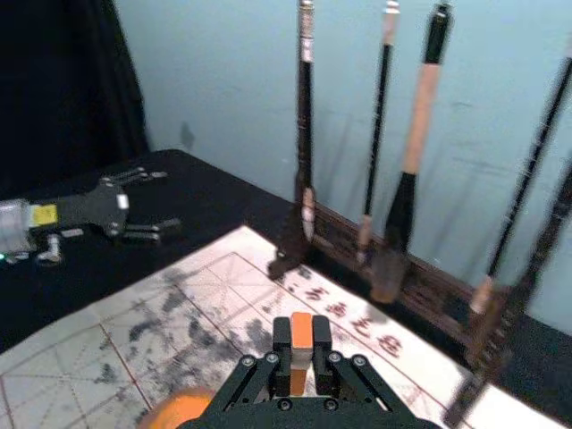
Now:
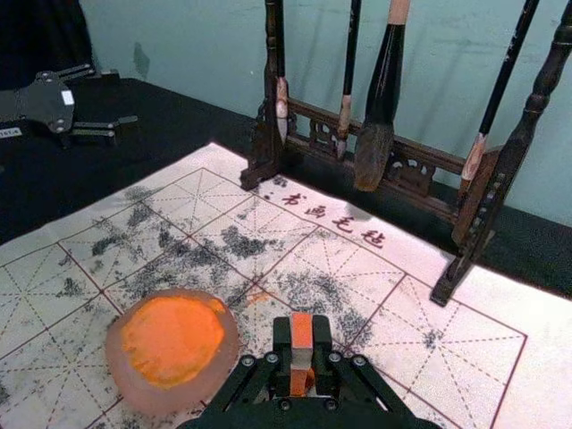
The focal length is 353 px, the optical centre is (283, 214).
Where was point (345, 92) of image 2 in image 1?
[365, 212]
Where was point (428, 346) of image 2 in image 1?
out of view
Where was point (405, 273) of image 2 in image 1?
[420, 389]
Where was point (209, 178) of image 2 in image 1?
[239, 264]
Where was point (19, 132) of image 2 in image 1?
[81, 232]
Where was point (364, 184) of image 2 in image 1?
[381, 296]
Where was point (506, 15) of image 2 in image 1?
[518, 148]
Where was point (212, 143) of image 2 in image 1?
[244, 227]
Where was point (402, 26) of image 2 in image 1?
[415, 175]
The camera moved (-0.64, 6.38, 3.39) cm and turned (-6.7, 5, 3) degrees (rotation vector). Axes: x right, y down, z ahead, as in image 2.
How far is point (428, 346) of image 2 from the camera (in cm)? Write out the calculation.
In image 1: out of view, so can't triangulate
Depth by eye ≈ 26.8 cm
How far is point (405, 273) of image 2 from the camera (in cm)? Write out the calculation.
In image 1: (420, 389)
Lens distortion: small
Without the rotation = (420, 389) rotated by (6.7, -5, -3) degrees = (387, 330)
Disparity in y = 330 - 273 = 57 px
Pixels from centre = 330 - 214 = 116 px
Depth = (focal length * move down - pixels from centre * move ahead) / disparity = (353 * 6.38 - 116 * 3.39) / 57 = (2252.14 - 393.24) / 57 = 1858.9 / 57 = 32.6 cm
